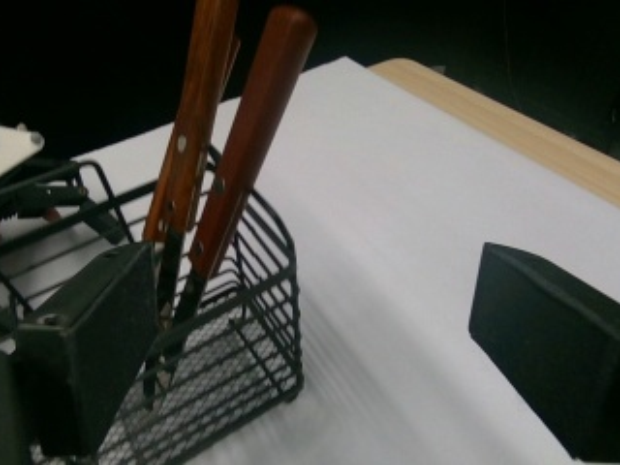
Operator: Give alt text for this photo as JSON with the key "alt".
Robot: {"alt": "Wooden-handled utensils standing in a black wire basket on a white surface, with dark gripper fingers on both sides"}
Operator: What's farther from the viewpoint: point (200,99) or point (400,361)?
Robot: point (400,361)
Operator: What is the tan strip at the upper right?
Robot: a light wooden edge
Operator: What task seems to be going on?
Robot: handling wooden-handled utensils in a basket
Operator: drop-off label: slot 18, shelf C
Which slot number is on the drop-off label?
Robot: The drop-off label says slot 18.
